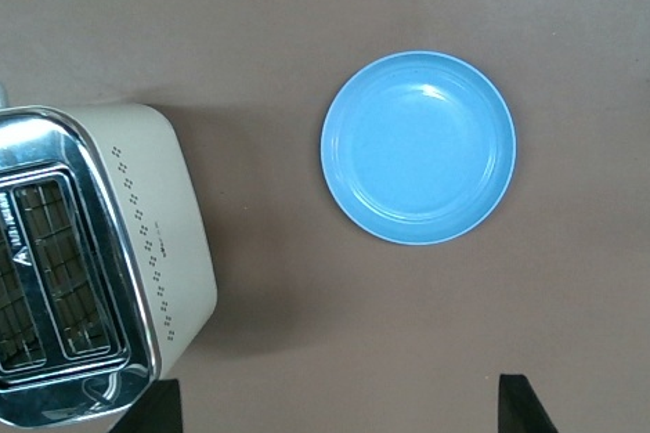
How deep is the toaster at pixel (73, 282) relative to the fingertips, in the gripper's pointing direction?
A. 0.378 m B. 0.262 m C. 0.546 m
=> B
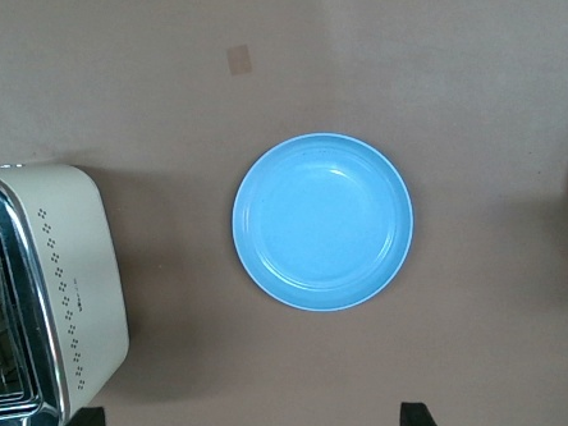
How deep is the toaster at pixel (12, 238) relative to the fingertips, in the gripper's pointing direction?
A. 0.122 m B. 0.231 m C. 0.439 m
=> B
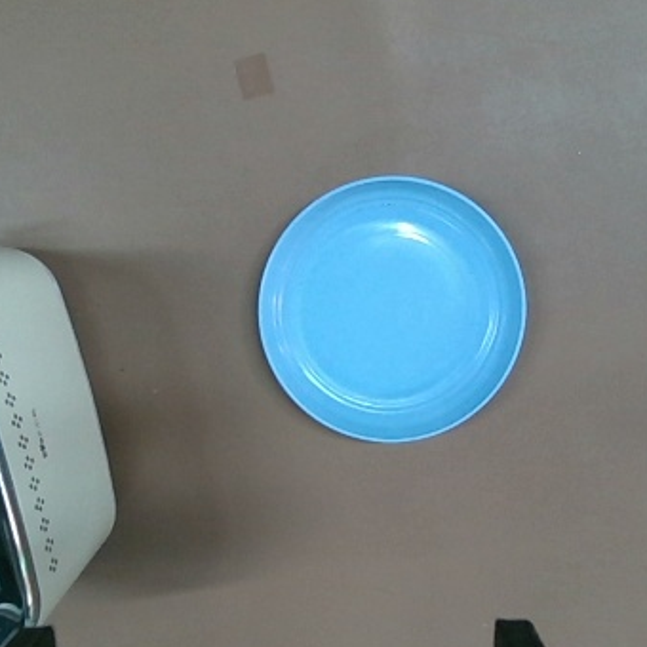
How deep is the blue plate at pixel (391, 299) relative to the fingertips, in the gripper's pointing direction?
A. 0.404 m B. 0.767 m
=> A
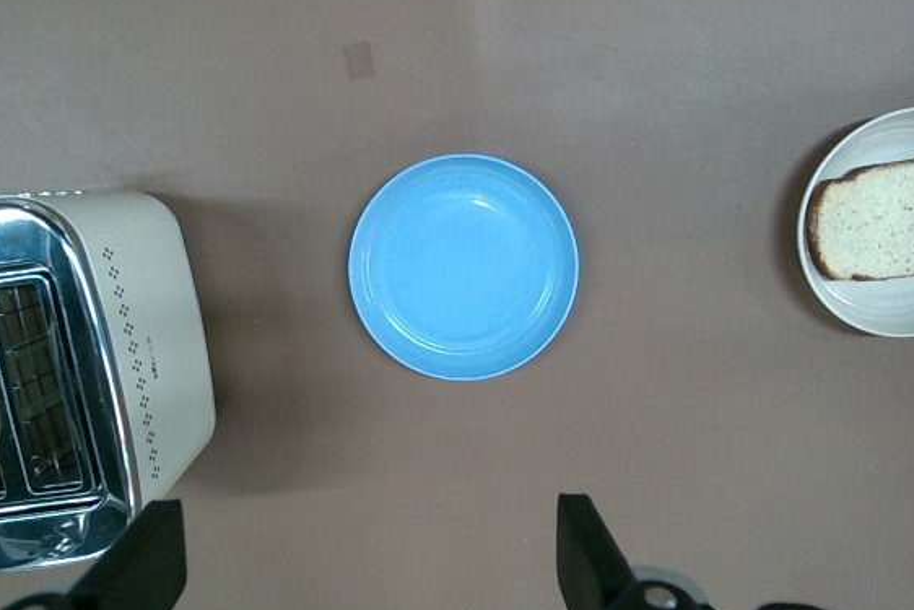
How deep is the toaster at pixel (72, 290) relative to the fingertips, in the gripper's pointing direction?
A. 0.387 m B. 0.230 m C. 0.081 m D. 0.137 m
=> B
